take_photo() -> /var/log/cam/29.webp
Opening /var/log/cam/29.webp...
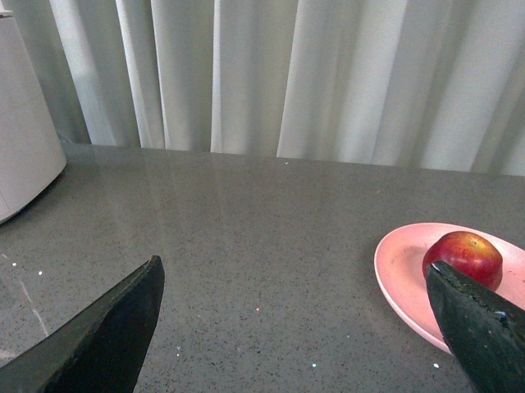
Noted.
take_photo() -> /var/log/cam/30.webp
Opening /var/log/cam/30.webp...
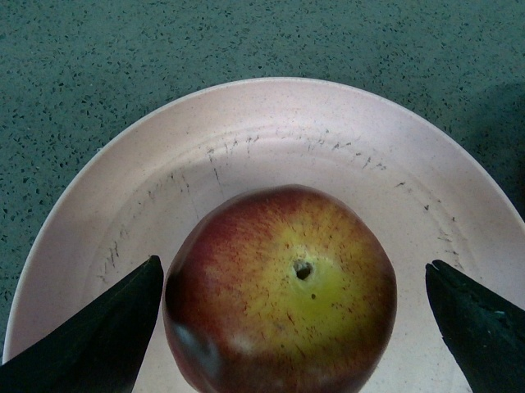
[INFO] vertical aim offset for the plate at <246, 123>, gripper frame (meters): up by 0.019
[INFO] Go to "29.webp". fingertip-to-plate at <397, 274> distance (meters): 0.374
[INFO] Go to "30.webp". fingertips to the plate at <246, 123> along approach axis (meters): 0.091
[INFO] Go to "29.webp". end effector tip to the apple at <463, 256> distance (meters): 0.346
